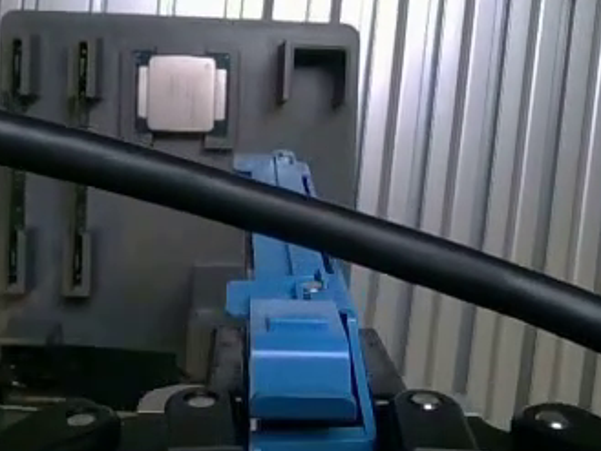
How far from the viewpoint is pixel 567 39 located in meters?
0.441

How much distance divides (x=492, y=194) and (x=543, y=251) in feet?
0.156

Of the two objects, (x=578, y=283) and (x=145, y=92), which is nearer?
(x=145, y=92)

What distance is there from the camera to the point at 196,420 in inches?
4.12

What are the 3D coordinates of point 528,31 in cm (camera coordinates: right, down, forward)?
(13.6, -11.7, 43.4)

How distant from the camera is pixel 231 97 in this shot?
40.3cm

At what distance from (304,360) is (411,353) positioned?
0.344 meters

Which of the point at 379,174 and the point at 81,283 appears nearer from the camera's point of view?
the point at 81,283

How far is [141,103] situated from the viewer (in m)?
0.393

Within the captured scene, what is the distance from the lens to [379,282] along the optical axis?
1.454ft

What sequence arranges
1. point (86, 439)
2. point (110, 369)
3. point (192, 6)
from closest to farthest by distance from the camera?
point (86, 439) → point (110, 369) → point (192, 6)

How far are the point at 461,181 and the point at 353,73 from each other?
0.097 meters

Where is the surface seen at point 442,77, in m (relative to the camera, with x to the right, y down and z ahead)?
(0.084, -0.089, 0.430)

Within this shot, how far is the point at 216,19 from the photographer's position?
0.404 meters

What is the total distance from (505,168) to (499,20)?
89mm

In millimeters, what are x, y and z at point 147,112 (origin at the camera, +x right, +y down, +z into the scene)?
(-86, -63, 394)

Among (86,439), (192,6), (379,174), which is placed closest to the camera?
(86,439)

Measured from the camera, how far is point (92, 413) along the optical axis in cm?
10.6

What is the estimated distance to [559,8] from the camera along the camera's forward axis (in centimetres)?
43.5

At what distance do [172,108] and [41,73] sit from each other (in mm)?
77

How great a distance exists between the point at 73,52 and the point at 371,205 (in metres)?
0.193

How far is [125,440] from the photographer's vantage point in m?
0.107
